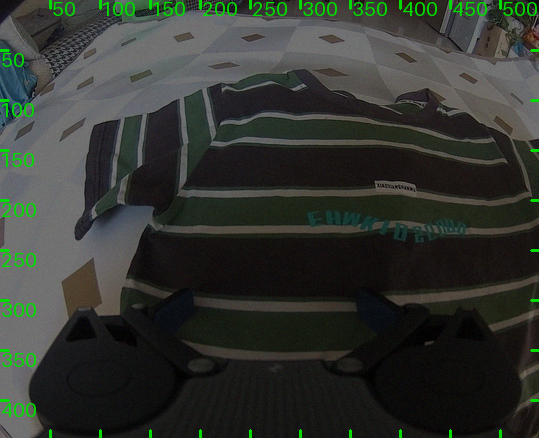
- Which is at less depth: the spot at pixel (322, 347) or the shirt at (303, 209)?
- the spot at pixel (322, 347)
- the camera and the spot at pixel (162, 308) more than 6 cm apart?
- yes
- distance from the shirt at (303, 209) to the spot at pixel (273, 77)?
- 17.8 cm
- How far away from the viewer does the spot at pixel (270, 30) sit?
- 45.5 cm
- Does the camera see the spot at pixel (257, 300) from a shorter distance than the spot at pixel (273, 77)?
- yes
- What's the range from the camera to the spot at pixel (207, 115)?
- 22.8 cm
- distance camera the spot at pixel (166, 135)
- 22.4 cm
